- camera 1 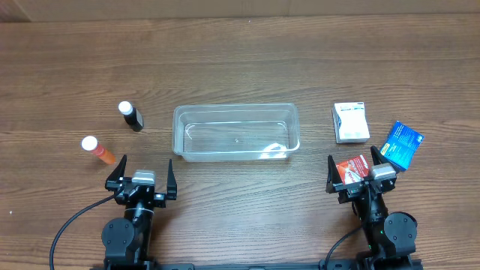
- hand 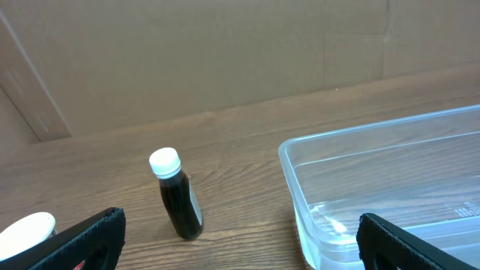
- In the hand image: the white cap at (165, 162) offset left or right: 7.8 centimeters left
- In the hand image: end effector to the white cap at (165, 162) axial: 14.2 centimeters
